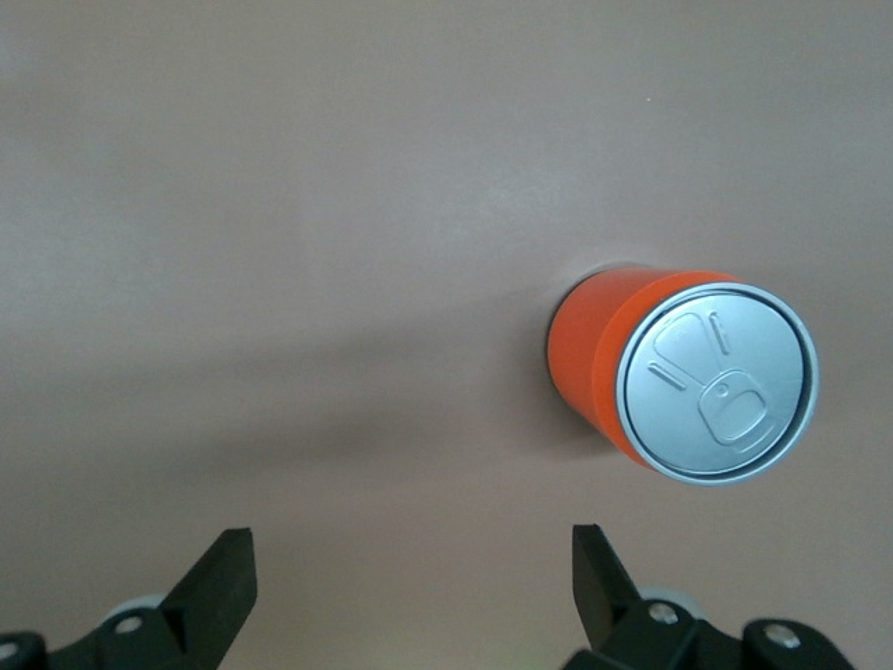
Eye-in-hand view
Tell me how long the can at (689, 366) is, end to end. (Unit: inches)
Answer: around 10.1 in
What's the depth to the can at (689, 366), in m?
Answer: around 0.428 m
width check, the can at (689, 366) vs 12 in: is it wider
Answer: nope
